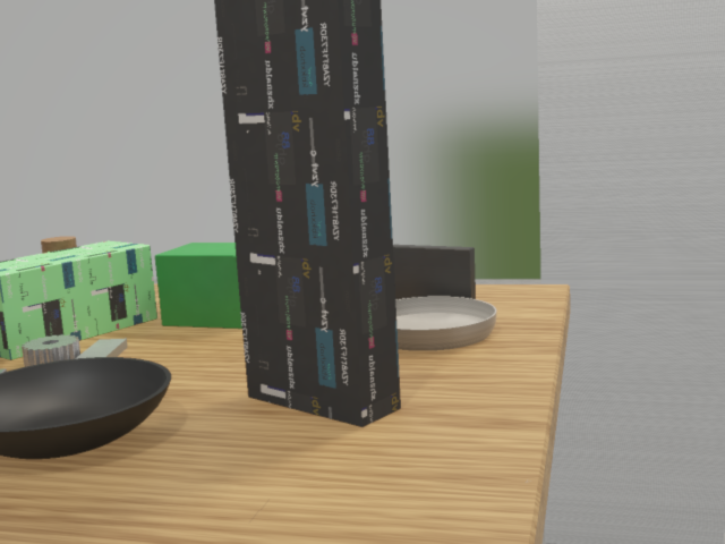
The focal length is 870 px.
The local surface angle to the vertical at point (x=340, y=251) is 0 degrees.
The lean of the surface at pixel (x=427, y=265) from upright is 0 degrees.
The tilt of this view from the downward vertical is 79 degrees.
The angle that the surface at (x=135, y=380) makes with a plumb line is 37 degrees.
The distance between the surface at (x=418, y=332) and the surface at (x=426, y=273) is 4.7 inches.
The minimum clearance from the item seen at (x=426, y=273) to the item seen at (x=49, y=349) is 10.3 inches.
